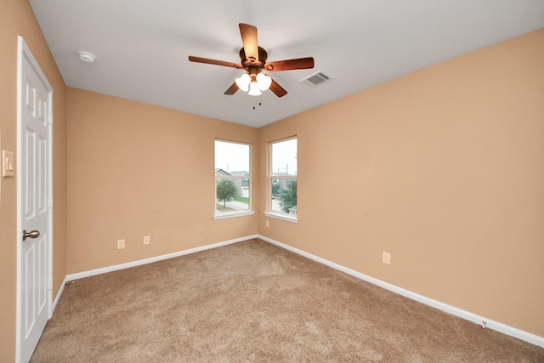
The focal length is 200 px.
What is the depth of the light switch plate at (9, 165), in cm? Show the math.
Edge pixels: (8, 150), (8, 177)
Actual size ≈ 14.7 cm
Apparent size = 177 − 150 = 27 px
Depth = focal length × actual size / apparent size = 200 × 14.7 / 27 = 108.9 cm
